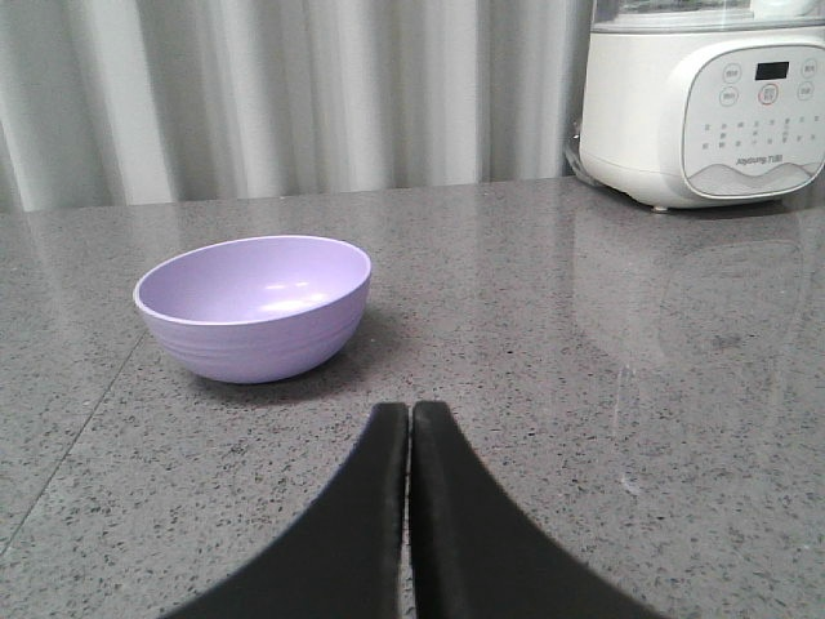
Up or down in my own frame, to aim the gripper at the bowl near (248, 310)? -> down
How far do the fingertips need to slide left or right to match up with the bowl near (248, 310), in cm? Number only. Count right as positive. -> -10.5
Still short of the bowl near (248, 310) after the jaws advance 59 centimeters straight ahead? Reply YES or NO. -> NO
